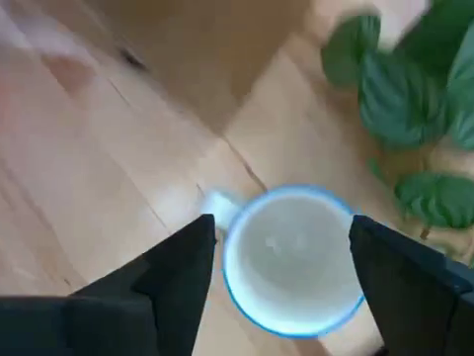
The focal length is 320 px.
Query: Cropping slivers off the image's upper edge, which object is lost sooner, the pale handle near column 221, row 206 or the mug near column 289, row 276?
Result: the pale handle
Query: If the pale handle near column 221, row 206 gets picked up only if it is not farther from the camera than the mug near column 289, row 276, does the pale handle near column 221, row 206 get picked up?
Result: no
